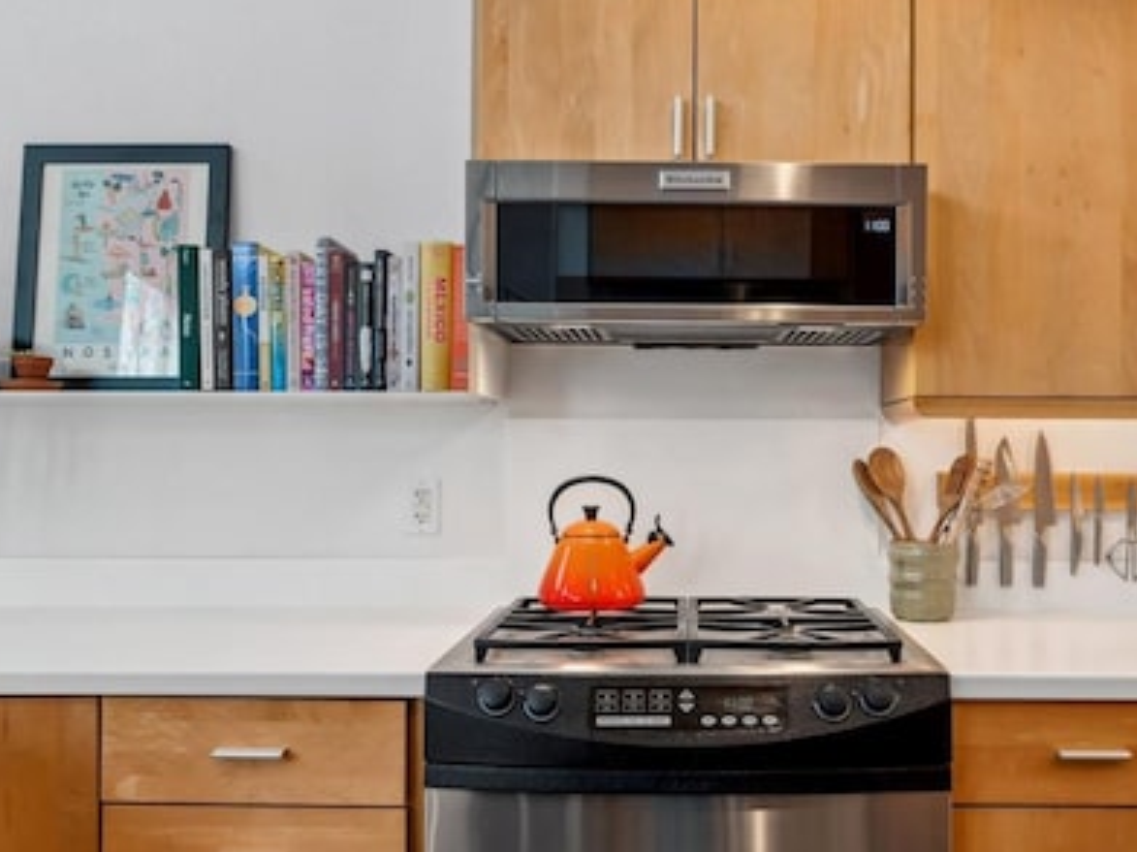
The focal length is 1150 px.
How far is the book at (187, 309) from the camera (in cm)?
197.7
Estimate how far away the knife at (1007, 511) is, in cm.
220.3
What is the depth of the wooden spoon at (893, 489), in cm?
216.4
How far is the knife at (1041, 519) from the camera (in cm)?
218.9
